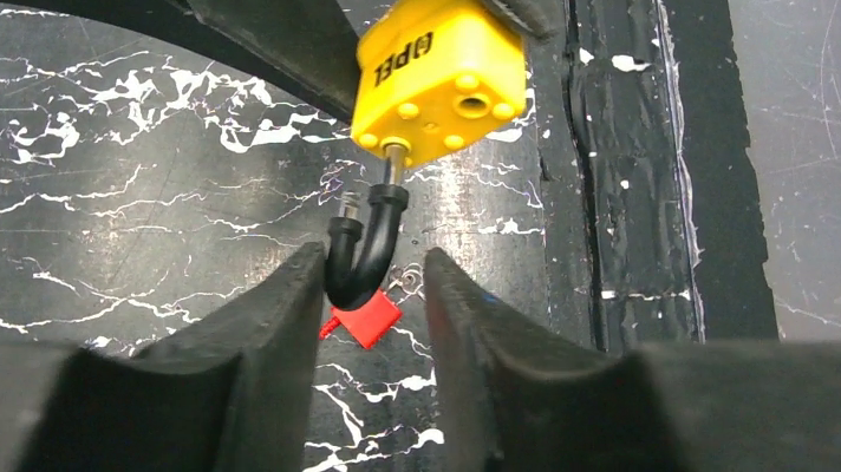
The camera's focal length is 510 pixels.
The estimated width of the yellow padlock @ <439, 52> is 4.5 centimeters.
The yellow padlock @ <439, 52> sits 11.4 centimeters from the camera.
